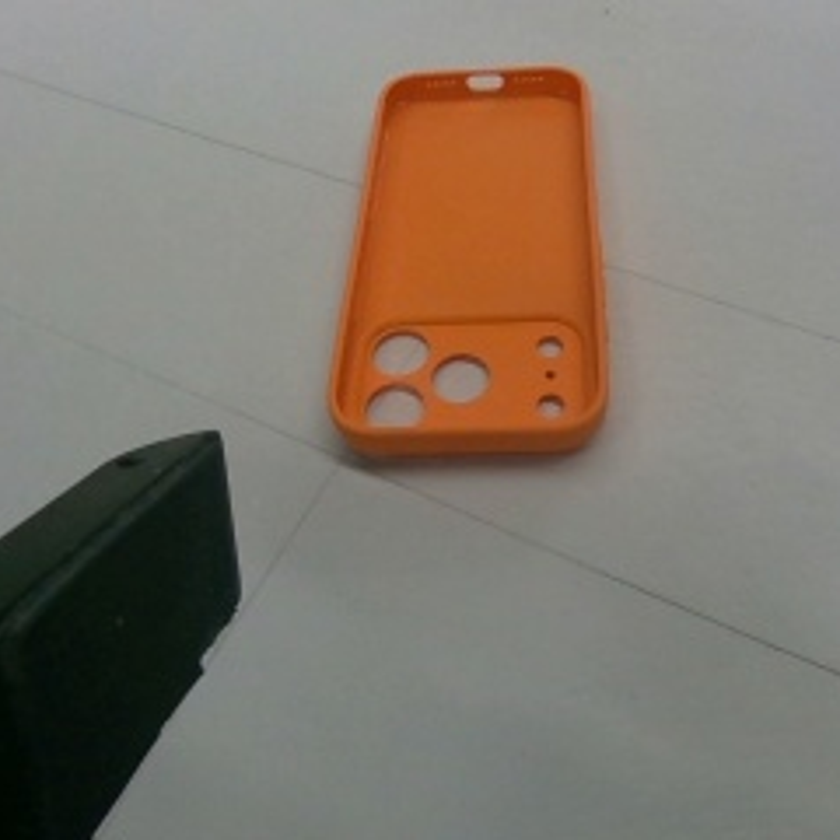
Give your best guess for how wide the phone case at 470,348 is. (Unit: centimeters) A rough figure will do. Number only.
8

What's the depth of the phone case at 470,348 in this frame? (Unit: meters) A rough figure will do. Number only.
0.22

